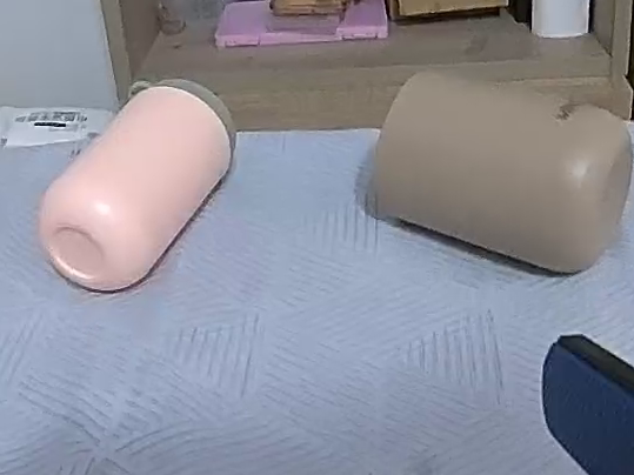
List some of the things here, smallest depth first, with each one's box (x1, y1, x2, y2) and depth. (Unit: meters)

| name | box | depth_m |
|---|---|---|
| brown cup | [372, 71, 633, 273] | 0.355 |
| pink cup | [38, 81, 235, 292] | 0.377 |

